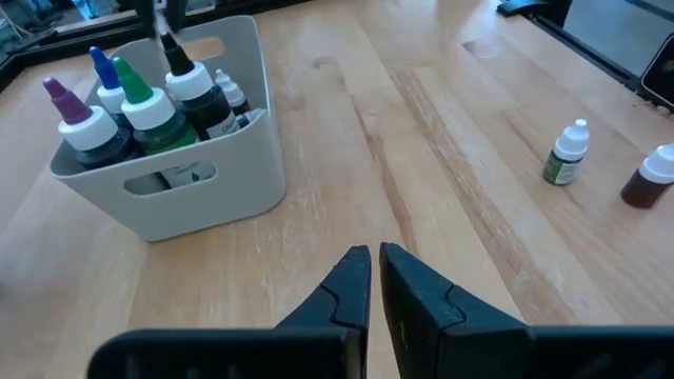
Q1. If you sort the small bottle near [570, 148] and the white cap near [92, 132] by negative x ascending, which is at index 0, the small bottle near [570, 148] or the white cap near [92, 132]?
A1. The small bottle

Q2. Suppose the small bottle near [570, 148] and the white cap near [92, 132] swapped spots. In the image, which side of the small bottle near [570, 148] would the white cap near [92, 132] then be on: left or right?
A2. Right

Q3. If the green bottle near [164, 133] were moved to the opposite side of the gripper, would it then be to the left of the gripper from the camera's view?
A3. No

